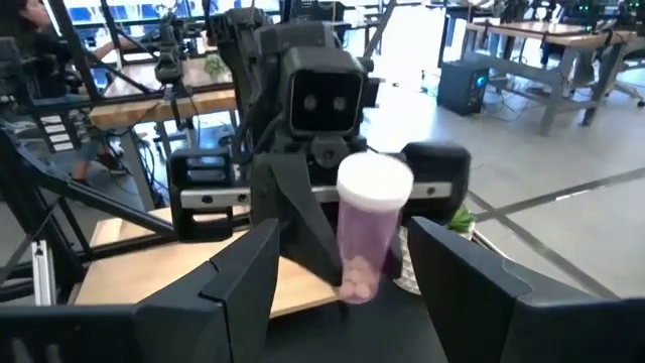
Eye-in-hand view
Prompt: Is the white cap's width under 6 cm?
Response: Yes.

